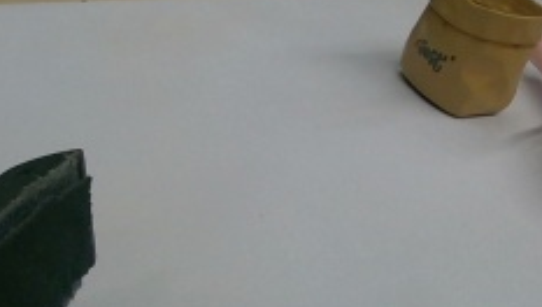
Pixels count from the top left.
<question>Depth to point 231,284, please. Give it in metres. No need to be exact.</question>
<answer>0.20 meters</answer>
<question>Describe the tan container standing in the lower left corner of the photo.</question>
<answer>The tan container is actually in the upper right corner, not the lower left.</answer>
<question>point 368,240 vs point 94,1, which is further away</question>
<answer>point 94,1</answer>
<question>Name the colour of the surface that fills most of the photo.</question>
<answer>Pale grey or white</answer>
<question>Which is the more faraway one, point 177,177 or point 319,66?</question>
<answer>point 319,66</answer>
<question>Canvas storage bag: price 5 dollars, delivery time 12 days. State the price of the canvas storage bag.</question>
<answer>The canvas storage bag costs 5 dollars.</answer>
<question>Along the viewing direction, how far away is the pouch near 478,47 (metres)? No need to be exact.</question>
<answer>0.31 meters</answer>
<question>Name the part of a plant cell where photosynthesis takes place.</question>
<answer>The chloroplast</answer>
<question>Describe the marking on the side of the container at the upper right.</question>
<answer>It has dark, handwriting-style lettering on its side.</answer>
